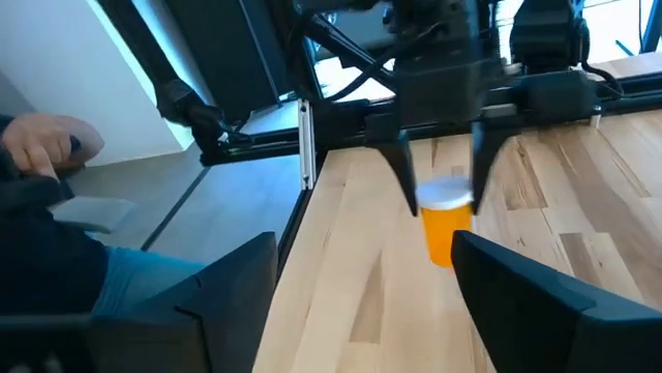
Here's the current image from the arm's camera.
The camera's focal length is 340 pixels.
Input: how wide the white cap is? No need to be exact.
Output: about 41 millimetres
